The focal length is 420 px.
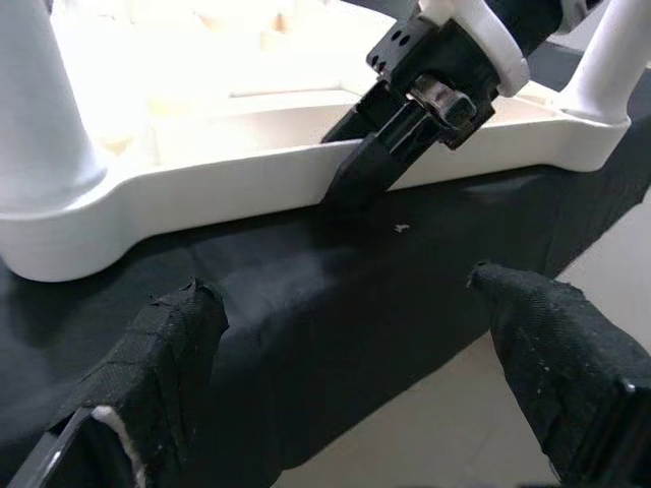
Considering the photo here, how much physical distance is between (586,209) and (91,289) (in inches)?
14.93

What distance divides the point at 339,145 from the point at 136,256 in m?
0.109

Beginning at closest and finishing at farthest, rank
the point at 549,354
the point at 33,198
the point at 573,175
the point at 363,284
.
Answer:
the point at 549,354, the point at 33,198, the point at 363,284, the point at 573,175

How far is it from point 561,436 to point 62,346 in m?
0.157

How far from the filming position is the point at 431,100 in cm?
17.0

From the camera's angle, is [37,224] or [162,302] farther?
[37,224]

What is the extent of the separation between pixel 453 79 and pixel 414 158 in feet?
0.122

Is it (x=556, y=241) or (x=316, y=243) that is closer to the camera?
(x=316, y=243)

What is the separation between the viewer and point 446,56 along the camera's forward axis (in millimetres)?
168

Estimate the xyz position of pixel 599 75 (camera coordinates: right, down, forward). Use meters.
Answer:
(0.196, -0.119, 0.297)

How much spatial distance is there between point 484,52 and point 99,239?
0.562ft

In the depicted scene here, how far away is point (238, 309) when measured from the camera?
17.6 centimetres

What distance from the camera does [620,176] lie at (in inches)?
15.10

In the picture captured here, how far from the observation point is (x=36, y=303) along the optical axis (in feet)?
0.537

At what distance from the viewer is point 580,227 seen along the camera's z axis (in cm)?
36.9

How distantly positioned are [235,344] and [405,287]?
10.0cm

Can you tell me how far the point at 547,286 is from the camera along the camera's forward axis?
0.083 m

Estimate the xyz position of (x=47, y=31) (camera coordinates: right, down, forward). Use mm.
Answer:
(-93, -71, 142)

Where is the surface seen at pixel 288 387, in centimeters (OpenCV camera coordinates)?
(-1.7, 6.8, 19.4)

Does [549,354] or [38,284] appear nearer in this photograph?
[549,354]

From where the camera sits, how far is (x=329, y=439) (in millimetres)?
239

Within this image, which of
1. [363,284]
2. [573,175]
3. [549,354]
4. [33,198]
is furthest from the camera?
[573,175]

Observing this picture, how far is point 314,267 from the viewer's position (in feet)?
0.657
